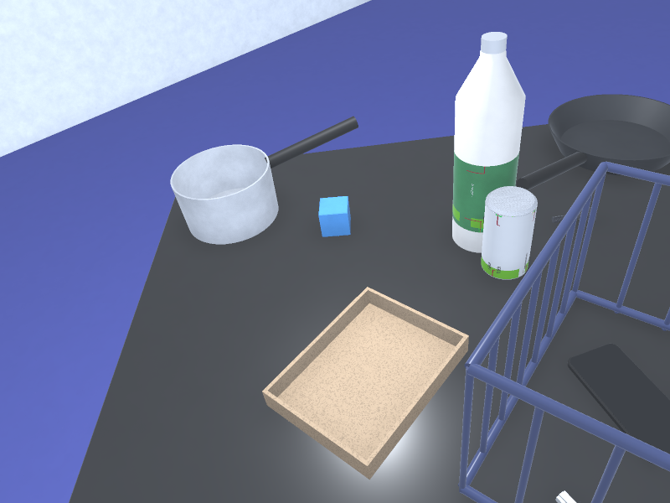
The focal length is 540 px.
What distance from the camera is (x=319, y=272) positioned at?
0.832 m

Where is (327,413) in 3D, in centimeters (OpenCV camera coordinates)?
(-0.9, 19.3, 63.9)

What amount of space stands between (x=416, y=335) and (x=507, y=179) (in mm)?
249

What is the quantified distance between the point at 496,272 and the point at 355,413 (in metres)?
0.291

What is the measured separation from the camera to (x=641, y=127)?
3.339 ft

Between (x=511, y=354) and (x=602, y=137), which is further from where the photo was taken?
(x=602, y=137)

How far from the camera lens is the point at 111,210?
2.669 metres

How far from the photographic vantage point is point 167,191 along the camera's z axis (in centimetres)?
273.5

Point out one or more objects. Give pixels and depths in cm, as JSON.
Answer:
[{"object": "pan", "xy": [607, 135], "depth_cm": 101.3}, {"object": "can", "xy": [507, 231], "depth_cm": 70.9}, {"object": "pot", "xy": [233, 177], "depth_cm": 101.7}, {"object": "tray", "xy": [367, 378], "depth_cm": 66.9}]

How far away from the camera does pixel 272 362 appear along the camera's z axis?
0.710m

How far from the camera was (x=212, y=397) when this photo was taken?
68.0cm

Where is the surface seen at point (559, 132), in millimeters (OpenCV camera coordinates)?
(428, -228, 1024)

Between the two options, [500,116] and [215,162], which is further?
[215,162]

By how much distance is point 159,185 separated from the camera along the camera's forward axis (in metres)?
2.787

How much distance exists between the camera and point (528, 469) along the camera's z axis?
449 mm

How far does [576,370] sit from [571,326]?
7.7 cm

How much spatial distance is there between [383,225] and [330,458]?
0.417 meters

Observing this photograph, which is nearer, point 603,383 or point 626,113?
point 603,383
